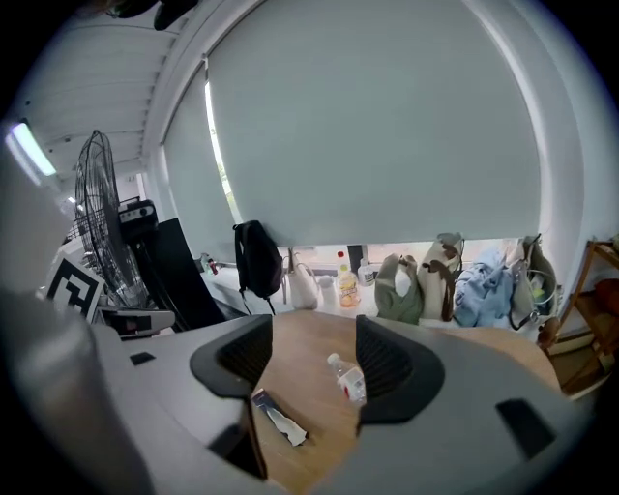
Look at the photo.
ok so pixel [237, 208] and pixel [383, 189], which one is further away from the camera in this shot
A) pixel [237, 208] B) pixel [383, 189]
A) pixel [237, 208]
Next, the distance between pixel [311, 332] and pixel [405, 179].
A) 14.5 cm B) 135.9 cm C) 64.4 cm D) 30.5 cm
C) 64.4 cm
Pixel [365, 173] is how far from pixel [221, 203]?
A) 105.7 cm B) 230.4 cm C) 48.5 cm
A) 105.7 cm
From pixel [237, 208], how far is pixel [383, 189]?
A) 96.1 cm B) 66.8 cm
A) 96.1 cm
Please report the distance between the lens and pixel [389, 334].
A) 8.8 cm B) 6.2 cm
B) 6.2 cm
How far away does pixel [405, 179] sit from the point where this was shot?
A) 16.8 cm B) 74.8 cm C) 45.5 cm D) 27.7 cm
C) 45.5 cm
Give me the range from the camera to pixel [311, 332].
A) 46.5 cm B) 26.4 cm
A) 46.5 cm
